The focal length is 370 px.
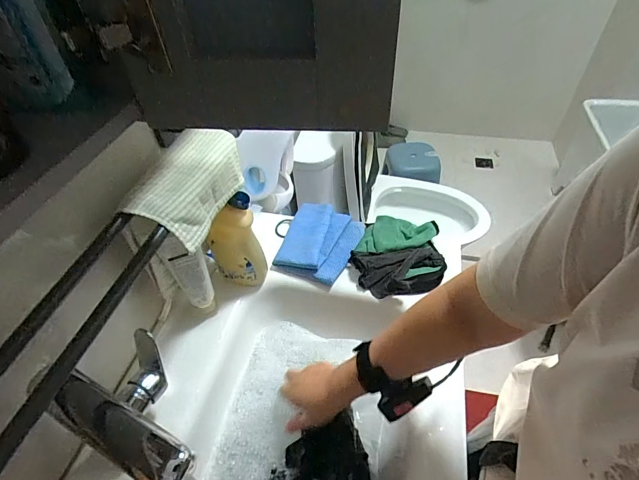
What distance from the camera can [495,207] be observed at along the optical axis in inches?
70.12

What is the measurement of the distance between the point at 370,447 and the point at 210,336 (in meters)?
0.30

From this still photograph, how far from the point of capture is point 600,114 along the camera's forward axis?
146.0 centimetres

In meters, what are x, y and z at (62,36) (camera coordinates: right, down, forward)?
(-0.190, -0.150, 0.274)

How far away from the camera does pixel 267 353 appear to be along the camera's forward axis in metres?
0.62

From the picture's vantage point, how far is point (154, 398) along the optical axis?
0.46 m

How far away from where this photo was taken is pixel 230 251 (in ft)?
1.90

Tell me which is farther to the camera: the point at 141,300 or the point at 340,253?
the point at 340,253

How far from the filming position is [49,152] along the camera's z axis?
0.32 m

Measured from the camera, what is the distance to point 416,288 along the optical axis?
1.982 feet

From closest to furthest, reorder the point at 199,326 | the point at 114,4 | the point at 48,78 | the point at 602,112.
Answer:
the point at 114,4 → the point at 48,78 → the point at 199,326 → the point at 602,112

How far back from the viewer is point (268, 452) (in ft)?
1.76

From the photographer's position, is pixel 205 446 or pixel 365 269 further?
pixel 365 269

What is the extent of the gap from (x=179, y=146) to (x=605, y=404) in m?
0.46

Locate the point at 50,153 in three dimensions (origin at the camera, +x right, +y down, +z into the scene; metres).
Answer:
(-0.234, -0.075, 0.323)

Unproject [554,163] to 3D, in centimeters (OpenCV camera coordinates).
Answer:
(118.0, -38.4, 185.8)

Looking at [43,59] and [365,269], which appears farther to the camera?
[365,269]

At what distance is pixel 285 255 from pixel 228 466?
1.059 ft

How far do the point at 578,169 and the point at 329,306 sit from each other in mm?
1603

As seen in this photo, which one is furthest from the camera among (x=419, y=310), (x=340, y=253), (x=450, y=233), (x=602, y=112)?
(x=602, y=112)

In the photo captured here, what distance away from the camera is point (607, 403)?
0.22 meters

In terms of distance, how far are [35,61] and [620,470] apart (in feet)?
1.55

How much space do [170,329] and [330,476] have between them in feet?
1.00
